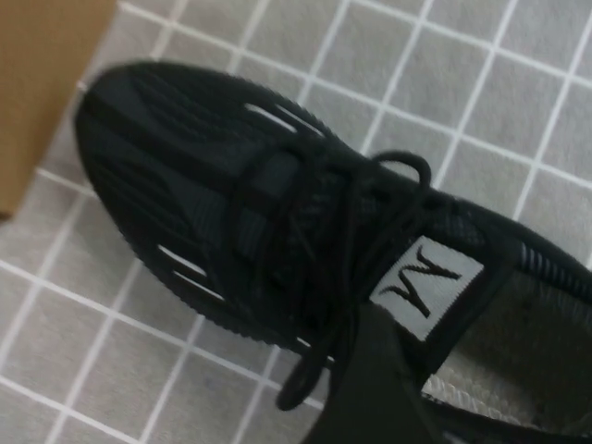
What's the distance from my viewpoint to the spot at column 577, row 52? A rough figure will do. 26 centimetres
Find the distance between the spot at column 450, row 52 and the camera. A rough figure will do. 26 centimetres
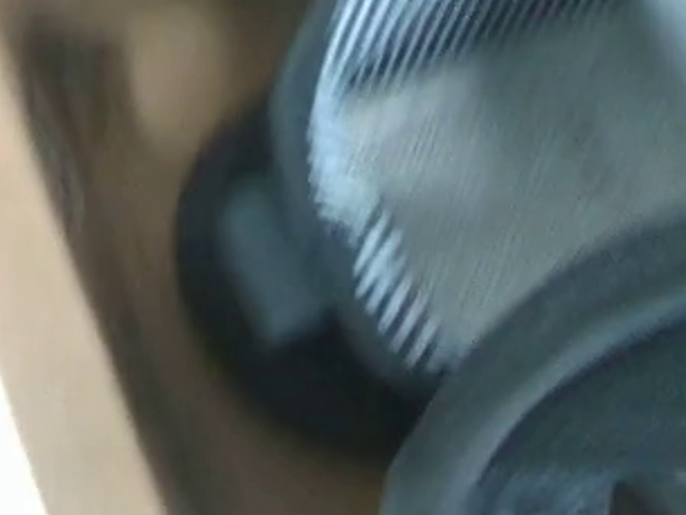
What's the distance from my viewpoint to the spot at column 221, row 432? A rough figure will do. 27 centimetres
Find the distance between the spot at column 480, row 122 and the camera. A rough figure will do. 23 centimetres
